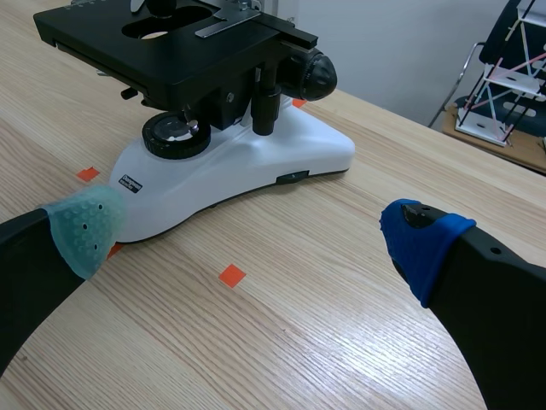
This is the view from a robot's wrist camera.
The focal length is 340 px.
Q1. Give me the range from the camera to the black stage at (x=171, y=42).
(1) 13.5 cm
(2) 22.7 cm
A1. (2)

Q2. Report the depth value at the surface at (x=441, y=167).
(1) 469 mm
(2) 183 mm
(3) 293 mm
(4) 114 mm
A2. (1)

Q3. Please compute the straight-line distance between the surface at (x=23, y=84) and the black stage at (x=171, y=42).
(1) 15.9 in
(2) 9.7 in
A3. (1)

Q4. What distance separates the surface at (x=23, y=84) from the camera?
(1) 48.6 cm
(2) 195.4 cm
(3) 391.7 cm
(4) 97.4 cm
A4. (1)

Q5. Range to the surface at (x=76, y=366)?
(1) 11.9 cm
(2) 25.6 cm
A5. (2)

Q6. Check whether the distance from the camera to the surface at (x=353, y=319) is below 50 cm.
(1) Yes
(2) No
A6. (1)

